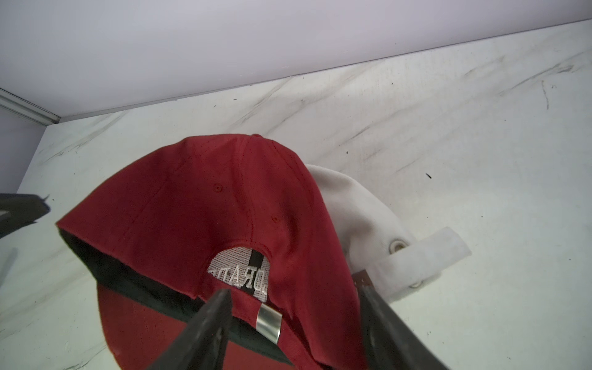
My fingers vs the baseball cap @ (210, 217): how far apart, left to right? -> left 7.2cm
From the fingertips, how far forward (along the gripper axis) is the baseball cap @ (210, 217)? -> 8.5cm
